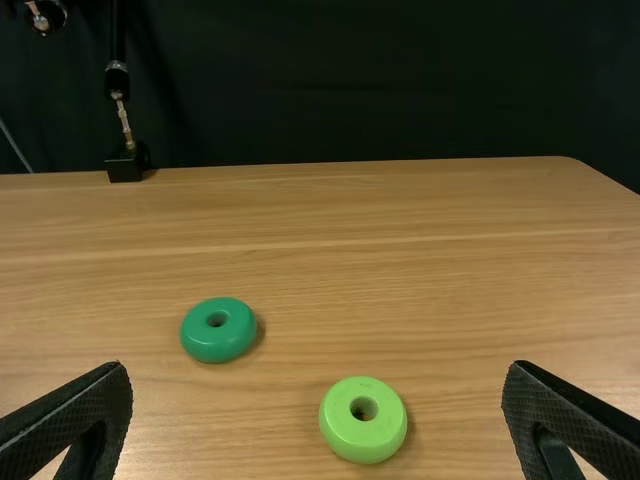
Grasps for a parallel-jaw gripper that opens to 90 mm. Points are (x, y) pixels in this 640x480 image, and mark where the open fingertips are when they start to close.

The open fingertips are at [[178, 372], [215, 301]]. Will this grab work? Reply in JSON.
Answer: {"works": true}

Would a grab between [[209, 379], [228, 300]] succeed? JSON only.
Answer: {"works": true}

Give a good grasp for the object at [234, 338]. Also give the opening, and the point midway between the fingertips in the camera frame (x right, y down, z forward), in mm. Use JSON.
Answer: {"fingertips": [[167, 349], [269, 323]], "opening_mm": 80, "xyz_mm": [-73, 74, 305]}

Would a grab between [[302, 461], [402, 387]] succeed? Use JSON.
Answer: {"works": true}

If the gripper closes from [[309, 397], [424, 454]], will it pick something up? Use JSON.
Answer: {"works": true}

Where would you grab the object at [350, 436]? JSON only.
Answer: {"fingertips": [[303, 416], [423, 436]]}

